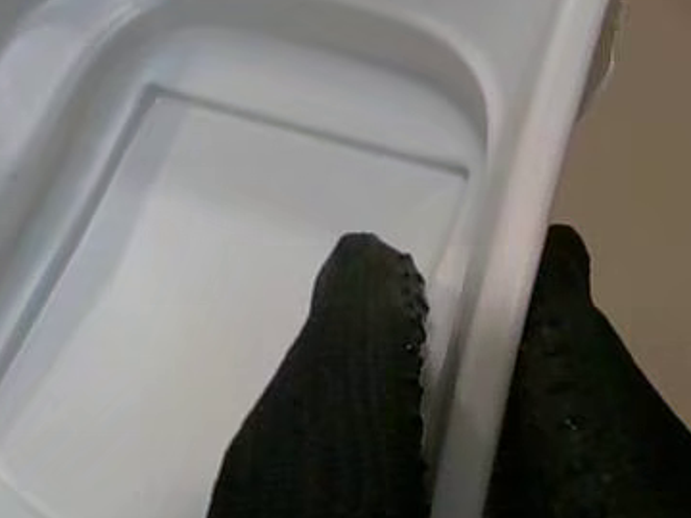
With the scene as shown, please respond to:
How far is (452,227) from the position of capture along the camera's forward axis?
119 mm

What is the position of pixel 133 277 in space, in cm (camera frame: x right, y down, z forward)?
(-3.4, 0.3, 12.8)

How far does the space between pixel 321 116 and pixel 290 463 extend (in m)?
0.076

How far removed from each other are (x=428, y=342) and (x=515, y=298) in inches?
1.17

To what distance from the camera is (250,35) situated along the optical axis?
12.9 centimetres

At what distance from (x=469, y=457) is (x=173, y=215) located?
7.6 cm

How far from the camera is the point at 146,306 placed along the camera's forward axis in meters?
0.126

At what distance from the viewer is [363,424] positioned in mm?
63

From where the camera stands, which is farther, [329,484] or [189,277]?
[189,277]

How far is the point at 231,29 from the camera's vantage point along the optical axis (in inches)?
5.14

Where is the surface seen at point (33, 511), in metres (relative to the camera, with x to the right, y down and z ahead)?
(-0.047, 0.038, 0.122)

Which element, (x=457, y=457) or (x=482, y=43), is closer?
(x=457, y=457)

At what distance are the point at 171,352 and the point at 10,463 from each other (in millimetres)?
30

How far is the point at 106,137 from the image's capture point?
0.134 metres

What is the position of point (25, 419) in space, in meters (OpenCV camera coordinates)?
(-0.050, 0.025, 0.126)

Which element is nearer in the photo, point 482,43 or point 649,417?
point 649,417

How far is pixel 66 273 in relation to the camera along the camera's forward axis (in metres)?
0.131

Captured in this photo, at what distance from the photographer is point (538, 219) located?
79 millimetres

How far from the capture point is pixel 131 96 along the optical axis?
13.5cm

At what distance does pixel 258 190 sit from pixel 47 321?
0.040 metres

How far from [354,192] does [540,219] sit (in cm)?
4.9
